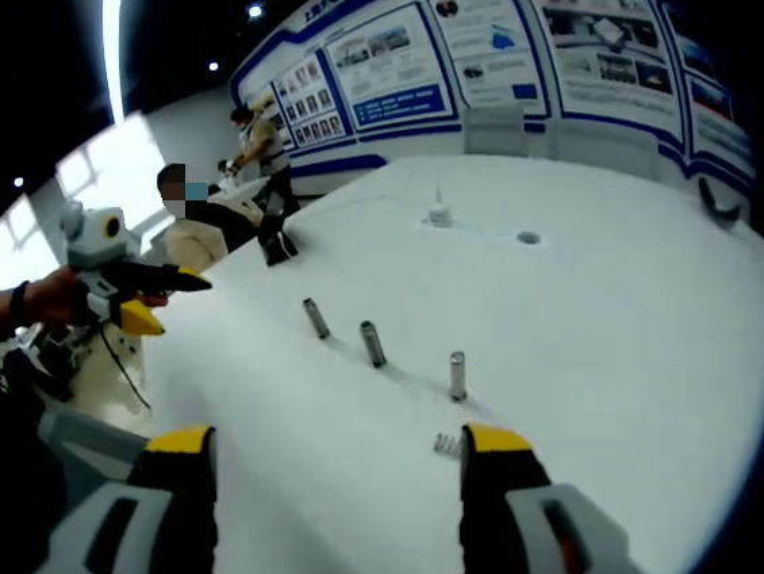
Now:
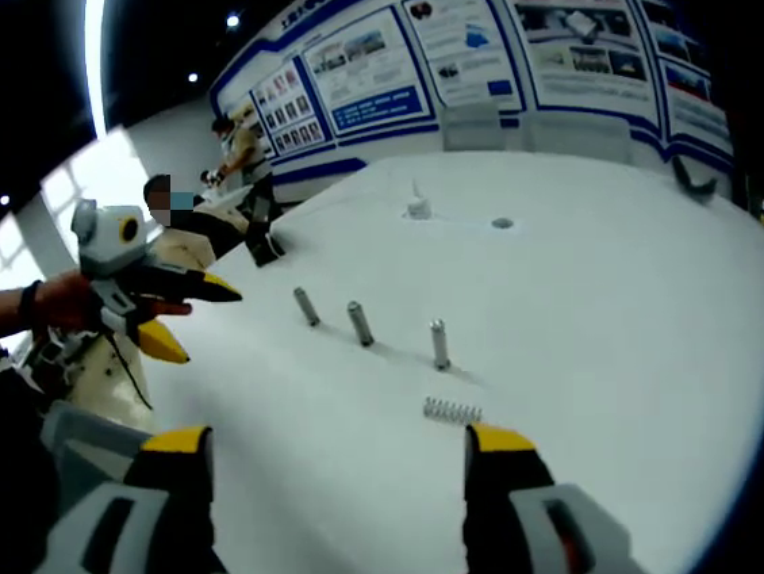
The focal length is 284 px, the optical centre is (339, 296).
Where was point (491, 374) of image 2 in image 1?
[507, 409]
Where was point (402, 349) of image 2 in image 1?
[414, 373]
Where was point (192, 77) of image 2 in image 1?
[213, 66]
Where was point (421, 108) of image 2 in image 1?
[444, 108]
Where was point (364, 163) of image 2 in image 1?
[384, 160]
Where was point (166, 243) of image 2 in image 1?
[178, 233]
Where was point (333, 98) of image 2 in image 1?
[355, 92]
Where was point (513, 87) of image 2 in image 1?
[538, 91]
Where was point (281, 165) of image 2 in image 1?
[300, 158]
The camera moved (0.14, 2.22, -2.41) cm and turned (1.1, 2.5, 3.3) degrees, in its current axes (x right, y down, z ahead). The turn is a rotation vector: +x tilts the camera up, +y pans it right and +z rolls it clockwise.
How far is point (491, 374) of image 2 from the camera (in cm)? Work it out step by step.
In image 1: (507, 409)
Lens distortion: too large to triangulate
Depth ~ 23.0 cm
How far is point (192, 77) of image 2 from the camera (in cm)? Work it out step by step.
In image 1: (213, 66)
Lens distortion: too large to triangulate
Depth ~ 281.3 cm
